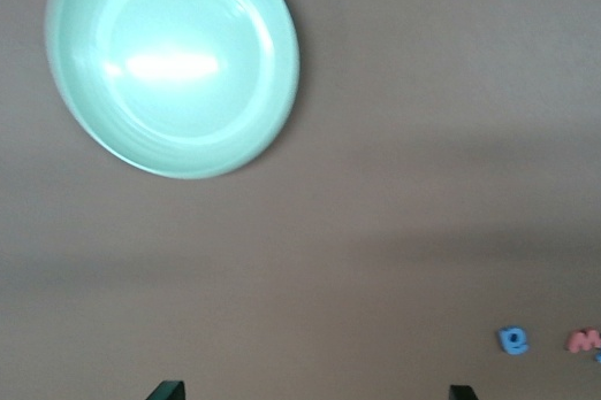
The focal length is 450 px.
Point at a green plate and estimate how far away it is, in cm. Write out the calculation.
Location: (174, 50)
Edge pixels: (51, 67), (298, 67)
Size in pixels = 298 - 51 = 247 px
Real size ~ 20.2 cm
Depth = focal length * real size / size in pixels = 450 * 20.2 / 247 = 36.8 cm
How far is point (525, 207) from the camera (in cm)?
44.9
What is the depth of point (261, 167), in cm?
42.1
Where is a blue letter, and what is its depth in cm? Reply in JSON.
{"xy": [515, 345], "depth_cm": 48.6}
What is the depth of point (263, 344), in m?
0.474
